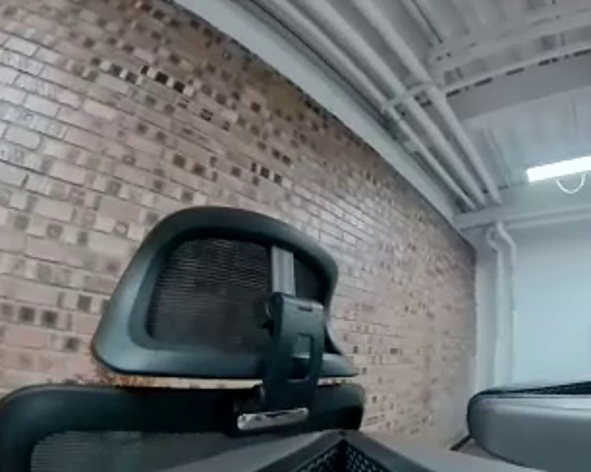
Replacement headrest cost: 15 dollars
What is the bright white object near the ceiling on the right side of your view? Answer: It is a ceiling light.
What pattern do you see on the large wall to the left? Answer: Brickwork in mixed tones
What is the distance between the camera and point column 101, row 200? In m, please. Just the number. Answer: 0.84
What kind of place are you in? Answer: You are in an indoor room that looks like an office, with exposed pipes overhead.
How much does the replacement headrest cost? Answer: 15 dollars
